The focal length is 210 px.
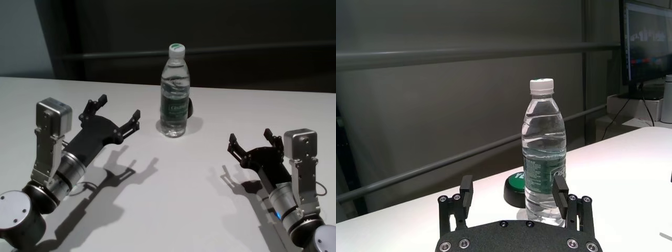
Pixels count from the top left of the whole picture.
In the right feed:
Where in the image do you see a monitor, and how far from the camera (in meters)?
(648, 41), 0.970 meters

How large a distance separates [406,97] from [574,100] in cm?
99.1

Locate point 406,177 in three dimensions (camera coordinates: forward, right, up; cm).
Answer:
(62.3, -29.3, -15.8)

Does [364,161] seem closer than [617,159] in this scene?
No

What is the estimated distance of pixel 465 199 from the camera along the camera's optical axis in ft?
0.484

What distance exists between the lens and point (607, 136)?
107.8 cm

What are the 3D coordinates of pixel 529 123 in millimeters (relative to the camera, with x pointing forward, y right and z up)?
(286, 38, 3)

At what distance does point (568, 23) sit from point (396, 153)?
3.663 feet

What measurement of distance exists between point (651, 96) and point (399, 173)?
4.039 ft

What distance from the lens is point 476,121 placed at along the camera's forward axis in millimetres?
950

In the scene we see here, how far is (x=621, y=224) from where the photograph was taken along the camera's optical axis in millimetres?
313

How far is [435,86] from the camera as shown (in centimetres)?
82.0

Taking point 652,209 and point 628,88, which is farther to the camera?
point 628,88

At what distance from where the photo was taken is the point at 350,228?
359 mm

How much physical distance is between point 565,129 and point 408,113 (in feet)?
3.195

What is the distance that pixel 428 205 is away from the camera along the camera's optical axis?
40.3cm

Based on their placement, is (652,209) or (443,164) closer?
(652,209)

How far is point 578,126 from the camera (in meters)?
1.425
